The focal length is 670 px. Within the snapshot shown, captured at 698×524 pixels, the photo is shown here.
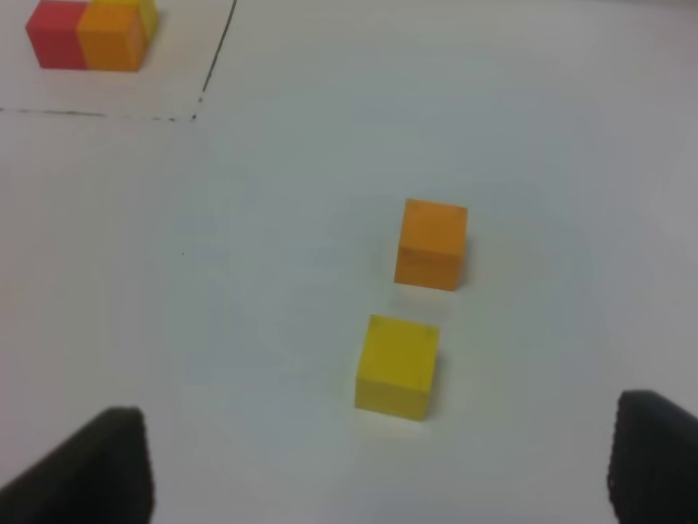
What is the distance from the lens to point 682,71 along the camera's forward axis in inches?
23.76

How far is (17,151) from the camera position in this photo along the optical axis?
0.53 meters

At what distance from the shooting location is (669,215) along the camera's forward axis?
19.24 inches

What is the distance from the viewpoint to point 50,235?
0.47 metres

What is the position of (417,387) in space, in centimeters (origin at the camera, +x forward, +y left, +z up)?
(35.6, -3.6, -6.7)

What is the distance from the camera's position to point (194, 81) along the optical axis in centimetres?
58.6

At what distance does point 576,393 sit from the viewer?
39.6 centimetres

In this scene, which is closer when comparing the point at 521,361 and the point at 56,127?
the point at 521,361

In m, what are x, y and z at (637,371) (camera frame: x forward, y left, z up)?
(0.406, -0.173, -0.066)

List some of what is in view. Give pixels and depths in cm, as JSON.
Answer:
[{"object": "loose yellow cube", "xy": [396, 366], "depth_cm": 36.3}, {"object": "loose orange cube", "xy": [431, 243], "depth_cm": 41.6}]

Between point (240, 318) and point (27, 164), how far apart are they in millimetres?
225

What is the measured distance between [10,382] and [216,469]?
0.14 m

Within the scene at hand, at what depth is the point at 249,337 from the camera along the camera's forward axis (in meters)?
0.42

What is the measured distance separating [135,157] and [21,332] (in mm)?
167

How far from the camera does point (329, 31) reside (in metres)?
0.64

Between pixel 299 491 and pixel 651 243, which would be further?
pixel 651 243

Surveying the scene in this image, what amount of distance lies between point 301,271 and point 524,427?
0.564 ft
